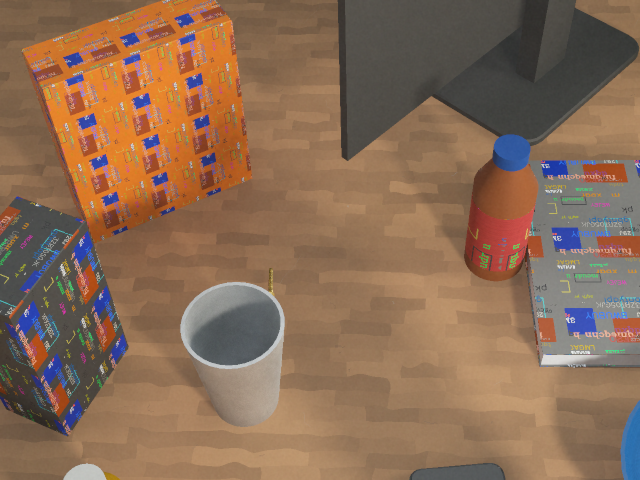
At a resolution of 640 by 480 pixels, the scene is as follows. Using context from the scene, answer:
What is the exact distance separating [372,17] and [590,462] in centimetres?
40.3

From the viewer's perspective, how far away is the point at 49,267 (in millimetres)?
715

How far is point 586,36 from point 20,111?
0.633m

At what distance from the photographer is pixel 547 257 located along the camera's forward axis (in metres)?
0.900

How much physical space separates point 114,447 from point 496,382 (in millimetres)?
327

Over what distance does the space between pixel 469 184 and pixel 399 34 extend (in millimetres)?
197

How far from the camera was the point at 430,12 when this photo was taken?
87.4 centimetres

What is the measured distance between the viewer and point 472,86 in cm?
106.2

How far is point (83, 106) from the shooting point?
831 mm

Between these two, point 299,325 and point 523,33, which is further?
point 523,33

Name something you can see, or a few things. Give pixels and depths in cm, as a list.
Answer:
- bottle (501, 211): 83.5 cm

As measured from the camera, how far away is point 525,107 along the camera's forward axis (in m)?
1.039

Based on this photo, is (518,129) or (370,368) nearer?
(370,368)

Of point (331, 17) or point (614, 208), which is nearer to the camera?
point (614, 208)

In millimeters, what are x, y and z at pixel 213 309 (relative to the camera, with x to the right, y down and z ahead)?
(-85, 56, 790)

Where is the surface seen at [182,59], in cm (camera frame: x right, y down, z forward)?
(-11.8, -15.5, 84.8)

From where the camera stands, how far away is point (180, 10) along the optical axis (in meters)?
0.855

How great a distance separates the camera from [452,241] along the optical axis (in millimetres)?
942
